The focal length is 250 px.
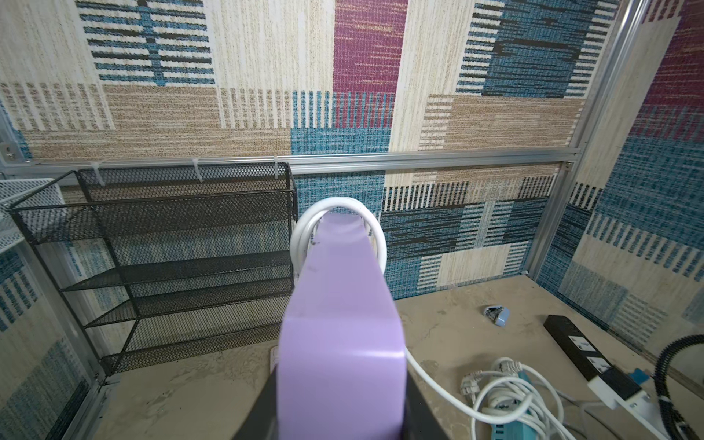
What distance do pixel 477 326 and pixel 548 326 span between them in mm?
168

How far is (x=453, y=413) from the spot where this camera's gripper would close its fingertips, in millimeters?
494

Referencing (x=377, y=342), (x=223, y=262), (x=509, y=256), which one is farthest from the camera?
(x=509, y=256)

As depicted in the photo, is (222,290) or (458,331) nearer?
(222,290)

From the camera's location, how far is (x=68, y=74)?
1.003 feet

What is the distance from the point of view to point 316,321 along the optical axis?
0.067 m

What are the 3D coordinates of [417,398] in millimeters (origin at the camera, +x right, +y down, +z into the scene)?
(24, 54, 77)

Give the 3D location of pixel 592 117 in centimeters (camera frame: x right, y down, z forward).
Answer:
(65.2, -23.2, 63.5)

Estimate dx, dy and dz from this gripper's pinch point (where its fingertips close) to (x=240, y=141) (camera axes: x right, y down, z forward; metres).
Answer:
(-0.167, -0.163, 0.315)

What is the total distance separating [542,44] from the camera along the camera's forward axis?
1.780 ft

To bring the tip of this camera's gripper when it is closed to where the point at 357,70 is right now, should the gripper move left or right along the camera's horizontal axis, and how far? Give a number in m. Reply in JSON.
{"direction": "right", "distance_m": 0.029}

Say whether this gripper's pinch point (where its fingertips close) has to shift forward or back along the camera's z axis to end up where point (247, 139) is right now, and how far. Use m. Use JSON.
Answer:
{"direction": "forward", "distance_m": 0.318}

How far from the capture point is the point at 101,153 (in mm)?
347

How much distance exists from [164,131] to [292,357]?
418 millimetres

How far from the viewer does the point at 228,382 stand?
480mm

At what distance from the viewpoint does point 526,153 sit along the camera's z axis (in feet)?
2.035

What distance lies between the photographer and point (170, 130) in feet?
1.203

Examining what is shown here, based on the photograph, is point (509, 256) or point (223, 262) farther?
point (509, 256)

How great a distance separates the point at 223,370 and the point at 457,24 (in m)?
0.787

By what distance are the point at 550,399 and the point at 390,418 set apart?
0.627 metres

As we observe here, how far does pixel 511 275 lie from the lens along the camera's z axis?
81.0 cm

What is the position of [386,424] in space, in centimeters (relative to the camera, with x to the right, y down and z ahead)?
(1.2, 5.2, 6.5)

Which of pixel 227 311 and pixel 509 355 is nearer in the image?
pixel 227 311

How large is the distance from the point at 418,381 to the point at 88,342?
0.607 m

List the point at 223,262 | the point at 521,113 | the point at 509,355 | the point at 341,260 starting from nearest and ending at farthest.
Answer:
the point at 341,260, the point at 223,262, the point at 509,355, the point at 521,113

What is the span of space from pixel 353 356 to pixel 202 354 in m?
0.609

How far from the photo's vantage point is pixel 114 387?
1.547ft
